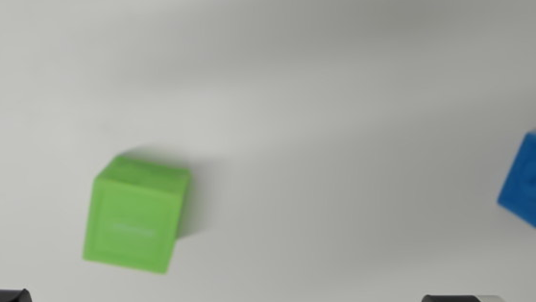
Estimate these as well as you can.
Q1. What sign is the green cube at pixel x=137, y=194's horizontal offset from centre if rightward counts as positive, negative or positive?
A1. negative

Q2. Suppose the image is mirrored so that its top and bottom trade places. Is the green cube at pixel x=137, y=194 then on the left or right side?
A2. left

